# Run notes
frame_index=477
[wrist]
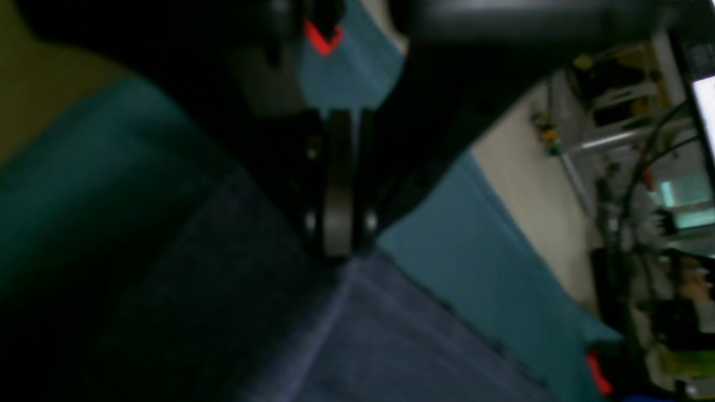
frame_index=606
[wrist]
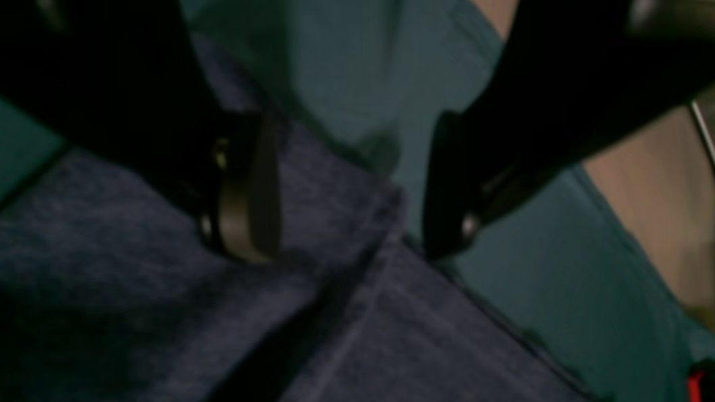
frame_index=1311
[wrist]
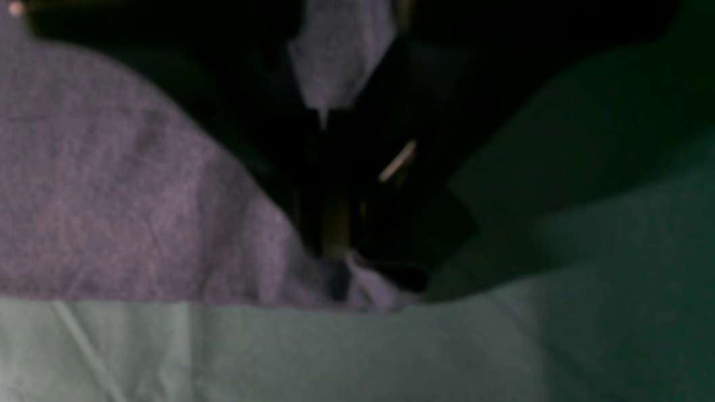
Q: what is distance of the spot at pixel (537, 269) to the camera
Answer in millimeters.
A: The depth is 105 mm.
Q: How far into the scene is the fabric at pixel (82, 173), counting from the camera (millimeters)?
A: It's about 201 mm away.
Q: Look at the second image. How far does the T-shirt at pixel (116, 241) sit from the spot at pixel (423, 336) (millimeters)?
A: 147 mm or so.
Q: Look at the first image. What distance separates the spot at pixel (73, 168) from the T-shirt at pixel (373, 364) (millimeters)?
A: Around 178 mm.
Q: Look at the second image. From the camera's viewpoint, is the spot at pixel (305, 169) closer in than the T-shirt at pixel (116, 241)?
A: no
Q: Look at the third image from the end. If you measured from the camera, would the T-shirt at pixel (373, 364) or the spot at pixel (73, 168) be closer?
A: Looks like the spot at pixel (73, 168).
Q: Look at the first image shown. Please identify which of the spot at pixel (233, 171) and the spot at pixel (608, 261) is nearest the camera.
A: The spot at pixel (233, 171), I think.
